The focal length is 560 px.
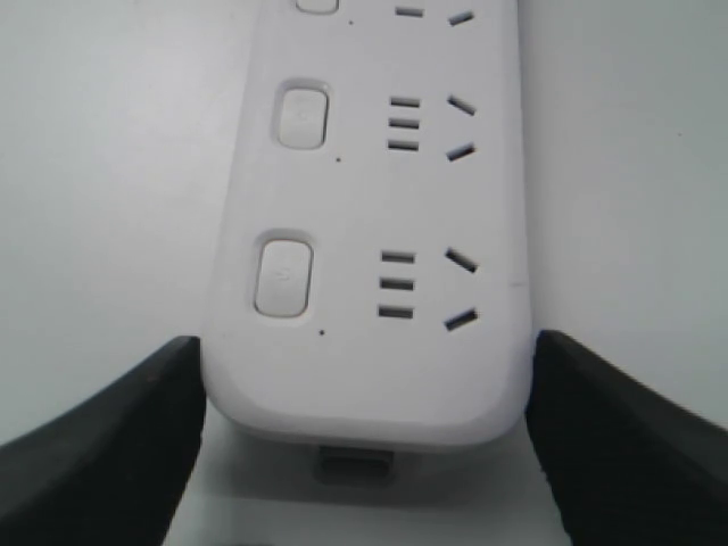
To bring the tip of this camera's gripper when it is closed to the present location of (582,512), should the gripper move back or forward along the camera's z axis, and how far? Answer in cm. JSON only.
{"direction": "back", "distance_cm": 2.3}

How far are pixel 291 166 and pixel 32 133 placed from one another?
9.2 cm

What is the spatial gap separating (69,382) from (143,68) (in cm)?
9.4

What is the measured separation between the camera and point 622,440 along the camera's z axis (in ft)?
0.27

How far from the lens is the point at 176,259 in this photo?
15.0 cm

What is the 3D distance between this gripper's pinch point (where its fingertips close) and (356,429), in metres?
0.02

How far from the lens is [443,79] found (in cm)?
12.6

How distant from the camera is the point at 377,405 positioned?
0.10 metres

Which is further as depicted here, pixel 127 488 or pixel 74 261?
pixel 74 261

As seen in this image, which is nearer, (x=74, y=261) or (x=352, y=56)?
(x=352, y=56)

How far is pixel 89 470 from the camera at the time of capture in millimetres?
72

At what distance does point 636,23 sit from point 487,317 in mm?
140

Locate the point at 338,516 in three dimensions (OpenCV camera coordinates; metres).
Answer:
(-0.005, 0.062, 0.129)

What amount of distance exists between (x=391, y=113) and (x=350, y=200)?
0.02m

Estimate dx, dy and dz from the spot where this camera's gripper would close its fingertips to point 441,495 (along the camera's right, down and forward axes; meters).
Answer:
(0.017, 0.026, 0.013)

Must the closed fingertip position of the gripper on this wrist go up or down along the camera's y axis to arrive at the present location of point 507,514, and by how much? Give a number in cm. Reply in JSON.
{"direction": "down", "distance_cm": 3.0}

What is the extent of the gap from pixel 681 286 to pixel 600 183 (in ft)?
0.12

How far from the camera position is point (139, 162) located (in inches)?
6.28

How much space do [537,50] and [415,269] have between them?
0.365ft

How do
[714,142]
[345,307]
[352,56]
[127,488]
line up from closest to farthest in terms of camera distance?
[127,488]
[345,307]
[352,56]
[714,142]

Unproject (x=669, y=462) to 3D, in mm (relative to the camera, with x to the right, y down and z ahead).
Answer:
(38, 27, 70)

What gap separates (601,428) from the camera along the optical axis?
0.292 ft

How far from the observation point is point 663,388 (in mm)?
145

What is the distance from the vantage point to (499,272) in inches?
4.33

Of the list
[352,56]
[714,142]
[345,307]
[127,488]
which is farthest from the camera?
[714,142]

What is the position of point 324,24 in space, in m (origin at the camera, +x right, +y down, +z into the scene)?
(-0.009, -0.052, 0.131)

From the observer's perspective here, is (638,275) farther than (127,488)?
Yes
